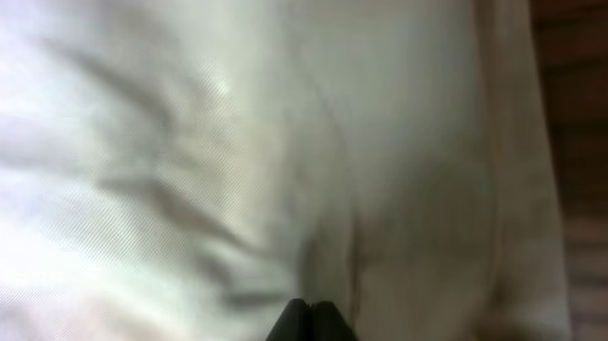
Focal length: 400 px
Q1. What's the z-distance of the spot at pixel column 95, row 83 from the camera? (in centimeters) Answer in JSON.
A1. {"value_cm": 10.0}

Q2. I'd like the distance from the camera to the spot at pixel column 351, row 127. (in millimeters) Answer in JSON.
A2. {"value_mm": 80}

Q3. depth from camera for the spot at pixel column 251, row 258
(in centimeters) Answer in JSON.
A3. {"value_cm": 10.0}

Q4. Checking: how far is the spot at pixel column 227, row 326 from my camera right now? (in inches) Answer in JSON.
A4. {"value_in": 4.4}

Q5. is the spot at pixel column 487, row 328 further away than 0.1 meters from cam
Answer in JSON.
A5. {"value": false}

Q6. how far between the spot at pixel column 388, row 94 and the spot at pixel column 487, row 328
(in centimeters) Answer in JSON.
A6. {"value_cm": 5.4}

